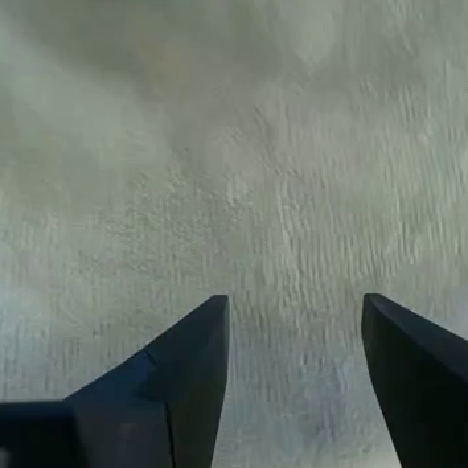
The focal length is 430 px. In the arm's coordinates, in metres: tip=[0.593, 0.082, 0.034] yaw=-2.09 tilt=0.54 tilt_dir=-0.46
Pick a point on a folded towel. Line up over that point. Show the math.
Folded towel: pixel (291, 226)
Where the gripper would land: (295, 314)
Error right in the picture ≈ -0.002 m
Error up in the picture ≈ 0.029 m
Picture right, in the arm's axes = (cos(yaw), sin(yaw)) = (cos(-2.09), sin(-2.09)) = (-0.496, -0.868)
Picture up, in the arm's axes = (-sin(yaw), cos(yaw)) = (0.868, -0.496)
Move = error right × picture right + error up × picture up = -0.002 × (-0.496, -0.868) + 0.029 × (0.868, -0.496) = (0.026, -0.013) m
New position = tip + move = (0.593, 0.082) + (0.026, -0.013) = (0.619, 0.069) m
Length of the move = √(0.026² + (-0.013)²) = 0.029 m
Lined up to begin with (within 0.02 m)? 0.029 ≥ 0.02, so no
